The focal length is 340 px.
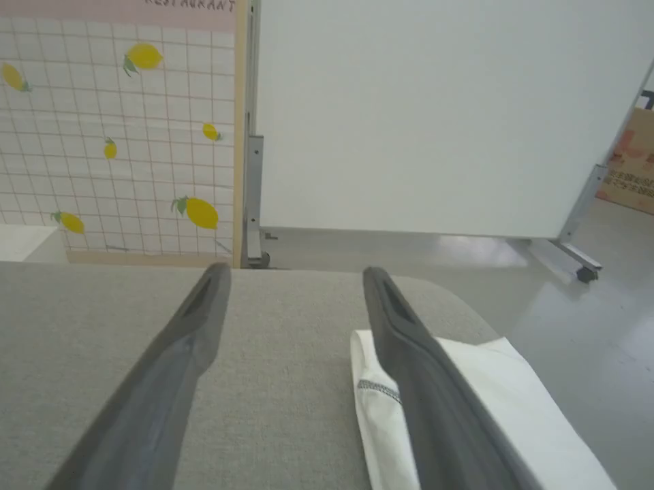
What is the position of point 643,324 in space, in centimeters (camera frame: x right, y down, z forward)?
(92.8, 23.4, 107.5)

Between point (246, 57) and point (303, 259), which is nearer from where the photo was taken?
point (246, 57)

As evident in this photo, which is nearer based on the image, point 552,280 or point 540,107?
point 540,107

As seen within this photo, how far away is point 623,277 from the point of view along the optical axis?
130.4cm

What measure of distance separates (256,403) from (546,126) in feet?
3.97

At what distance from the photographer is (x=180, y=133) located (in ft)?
2.44

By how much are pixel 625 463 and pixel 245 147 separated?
1.03 m

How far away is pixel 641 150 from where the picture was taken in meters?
2.00

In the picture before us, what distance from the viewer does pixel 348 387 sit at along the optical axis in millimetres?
281

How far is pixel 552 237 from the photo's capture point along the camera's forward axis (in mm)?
1328

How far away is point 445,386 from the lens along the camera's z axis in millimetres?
70

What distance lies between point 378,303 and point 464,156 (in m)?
1.12

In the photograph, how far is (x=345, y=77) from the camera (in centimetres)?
91.5

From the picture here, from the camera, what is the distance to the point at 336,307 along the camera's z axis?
37.2 cm

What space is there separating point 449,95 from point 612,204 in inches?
66.29

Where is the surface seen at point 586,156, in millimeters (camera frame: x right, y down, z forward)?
(834, -288, 1175)

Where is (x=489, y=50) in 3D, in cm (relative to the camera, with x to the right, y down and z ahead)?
(43.5, -52.6, 95.0)

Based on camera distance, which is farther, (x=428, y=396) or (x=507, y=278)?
(x=507, y=278)

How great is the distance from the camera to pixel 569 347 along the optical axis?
3.064ft

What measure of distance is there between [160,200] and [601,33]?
4.211 feet

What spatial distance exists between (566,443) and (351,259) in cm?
92.5

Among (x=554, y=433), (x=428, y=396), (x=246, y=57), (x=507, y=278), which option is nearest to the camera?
(x=428, y=396)

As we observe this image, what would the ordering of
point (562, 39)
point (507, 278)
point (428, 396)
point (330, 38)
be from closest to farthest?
point (428, 396) → point (330, 38) → point (562, 39) → point (507, 278)
